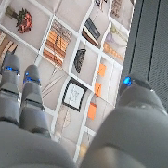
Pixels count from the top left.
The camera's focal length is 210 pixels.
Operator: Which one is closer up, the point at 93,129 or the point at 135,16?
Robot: The point at 93,129.
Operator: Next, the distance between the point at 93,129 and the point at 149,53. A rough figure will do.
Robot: 4 feet.
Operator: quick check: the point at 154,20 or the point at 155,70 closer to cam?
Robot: The point at 155,70.
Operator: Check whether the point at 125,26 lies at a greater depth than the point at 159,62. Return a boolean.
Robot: False
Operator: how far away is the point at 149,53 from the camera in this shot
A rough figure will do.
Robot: 7 feet.
